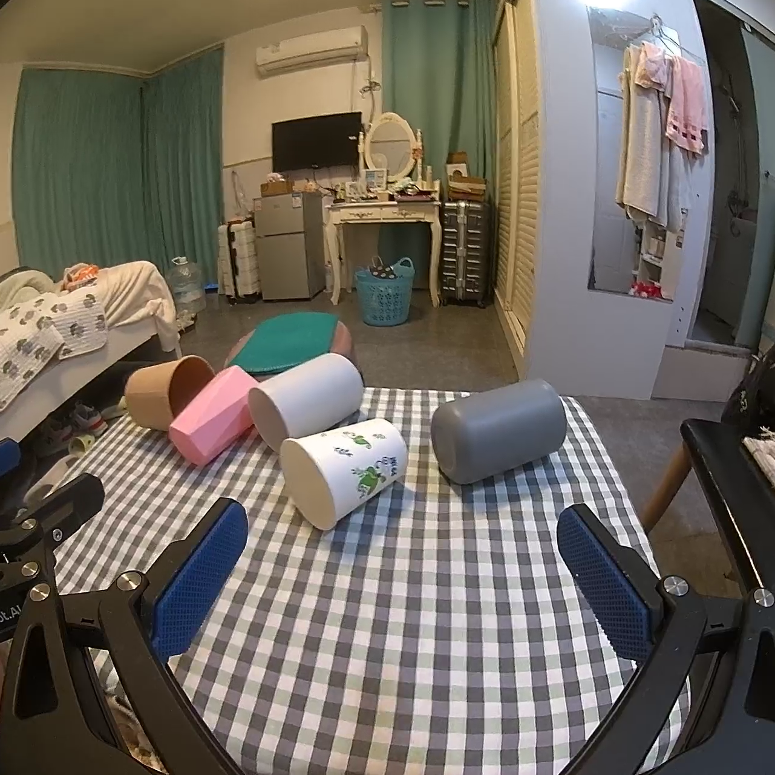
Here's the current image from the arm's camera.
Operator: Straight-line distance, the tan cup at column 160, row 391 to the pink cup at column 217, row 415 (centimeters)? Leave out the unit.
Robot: 7.3
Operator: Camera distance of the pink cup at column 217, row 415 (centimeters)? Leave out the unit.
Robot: 32.0
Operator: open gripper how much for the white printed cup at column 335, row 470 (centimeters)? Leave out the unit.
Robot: 5.9
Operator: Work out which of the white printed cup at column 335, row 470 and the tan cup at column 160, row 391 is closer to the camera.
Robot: white printed cup
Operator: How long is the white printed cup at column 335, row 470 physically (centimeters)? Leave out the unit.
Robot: 9.8
